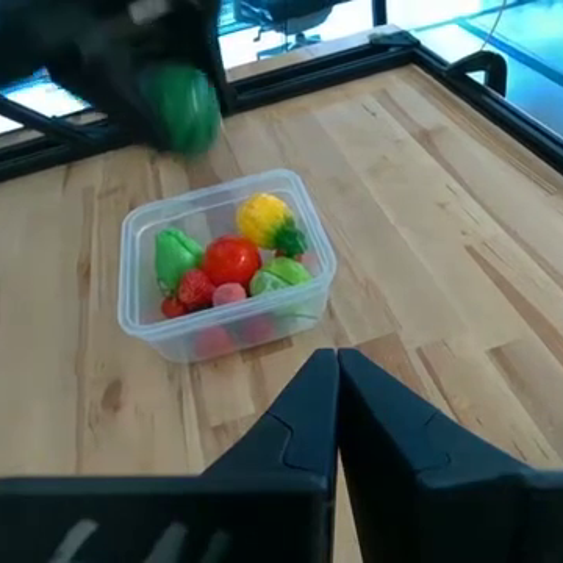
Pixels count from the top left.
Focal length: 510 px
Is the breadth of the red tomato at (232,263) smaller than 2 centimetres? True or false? False.
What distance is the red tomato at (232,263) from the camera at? Around 43.1 centimetres.
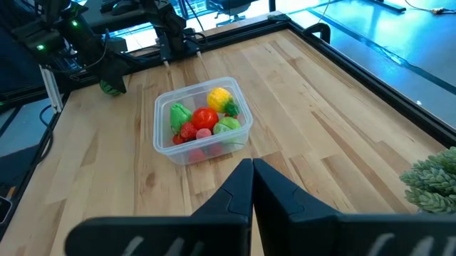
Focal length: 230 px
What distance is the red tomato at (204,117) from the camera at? Around 43.1 centimetres.
